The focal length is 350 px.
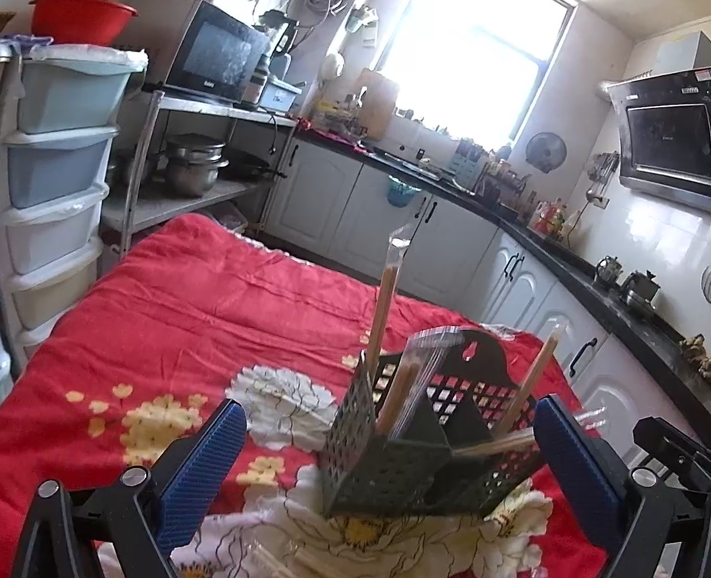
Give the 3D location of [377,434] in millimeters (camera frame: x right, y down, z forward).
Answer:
(12, 87, 201)

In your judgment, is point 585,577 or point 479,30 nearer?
point 585,577

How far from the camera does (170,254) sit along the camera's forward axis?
48.3 cm

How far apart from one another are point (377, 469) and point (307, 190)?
1.857m

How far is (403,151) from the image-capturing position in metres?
2.294

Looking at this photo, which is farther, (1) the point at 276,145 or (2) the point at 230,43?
(1) the point at 276,145

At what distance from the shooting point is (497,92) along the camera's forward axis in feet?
6.930

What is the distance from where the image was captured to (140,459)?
21.0 centimetres

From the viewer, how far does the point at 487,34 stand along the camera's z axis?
197.0 centimetres

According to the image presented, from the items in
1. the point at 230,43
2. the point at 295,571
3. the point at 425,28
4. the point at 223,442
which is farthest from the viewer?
the point at 425,28

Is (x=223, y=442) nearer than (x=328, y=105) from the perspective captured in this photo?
Yes

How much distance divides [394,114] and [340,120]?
397 mm

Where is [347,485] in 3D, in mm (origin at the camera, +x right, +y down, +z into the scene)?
(-8, 140, 226)

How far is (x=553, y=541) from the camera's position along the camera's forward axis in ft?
0.857

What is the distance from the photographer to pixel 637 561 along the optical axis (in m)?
0.032

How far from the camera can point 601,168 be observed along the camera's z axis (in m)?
1.840

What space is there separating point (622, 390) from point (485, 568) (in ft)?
2.038

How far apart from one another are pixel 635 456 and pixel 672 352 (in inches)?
16.96

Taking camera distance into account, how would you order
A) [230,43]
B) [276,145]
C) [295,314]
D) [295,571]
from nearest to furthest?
[295,571] < [295,314] < [230,43] < [276,145]

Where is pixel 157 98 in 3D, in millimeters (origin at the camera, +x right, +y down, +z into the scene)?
(-496, -472, 682)

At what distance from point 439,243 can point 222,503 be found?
1.856 m

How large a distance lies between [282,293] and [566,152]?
2.419m

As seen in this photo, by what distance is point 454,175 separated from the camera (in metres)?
2.141
